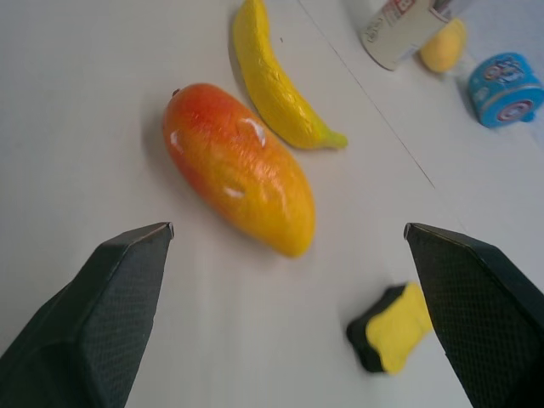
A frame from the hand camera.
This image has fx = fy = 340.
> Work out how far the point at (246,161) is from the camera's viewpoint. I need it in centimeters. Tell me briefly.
From the viewpoint of this photo, the point at (246,161) is 16.5 cm away.
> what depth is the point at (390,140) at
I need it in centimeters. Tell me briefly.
The estimated depth of the point at (390,140) from the camera is 33.2 cm.
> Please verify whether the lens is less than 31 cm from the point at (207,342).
yes
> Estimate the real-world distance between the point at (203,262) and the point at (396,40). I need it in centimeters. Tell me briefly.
Taking depth into account, the point at (203,262) and the point at (396,40) are 30.7 cm apart.
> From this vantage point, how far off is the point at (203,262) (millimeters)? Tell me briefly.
The estimated depth of the point at (203,262) from the camera is 187 mm.
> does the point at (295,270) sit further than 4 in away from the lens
yes
